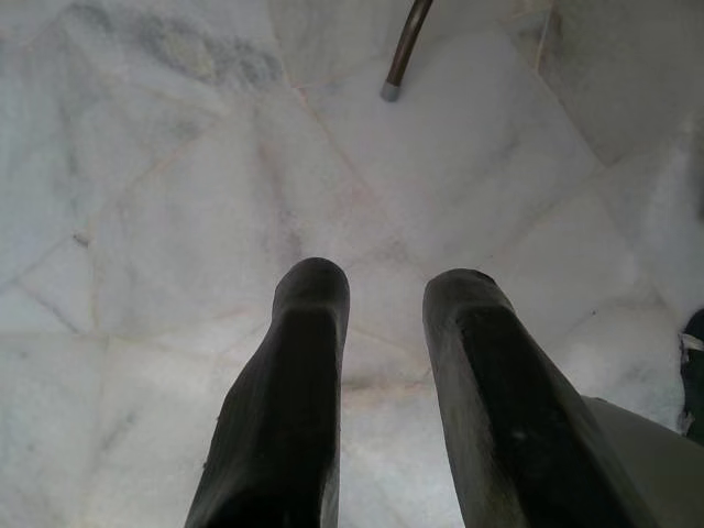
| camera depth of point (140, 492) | 703 millimeters. |
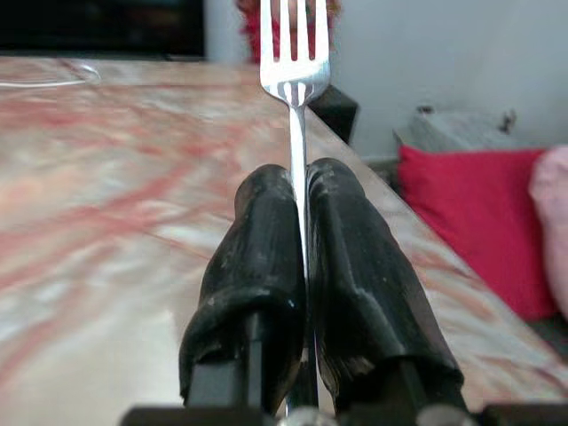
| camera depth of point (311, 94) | 116 millimeters. |
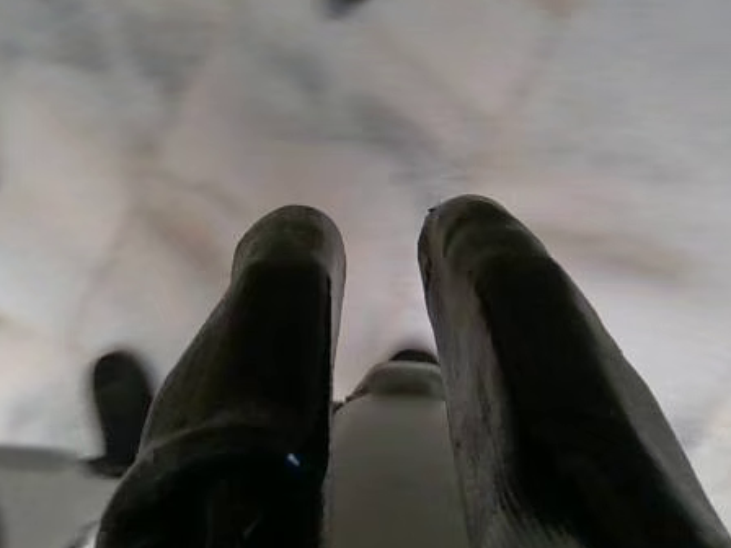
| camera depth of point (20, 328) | 656 millimeters. |
